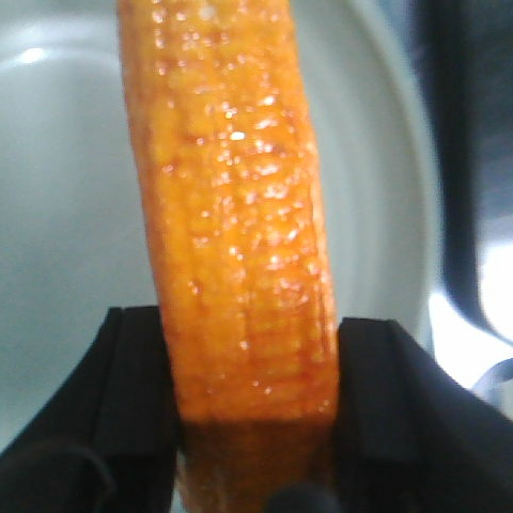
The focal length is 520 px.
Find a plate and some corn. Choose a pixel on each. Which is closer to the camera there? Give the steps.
Plate: pixel (28, 229), depth ≈ 14.9 cm
Corn: pixel (223, 138), depth ≈ 8.2 cm
Comparison: 8.2 < 14.9
Answer: corn
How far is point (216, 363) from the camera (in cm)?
8.5
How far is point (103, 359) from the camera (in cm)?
9.4
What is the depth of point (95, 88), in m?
0.149
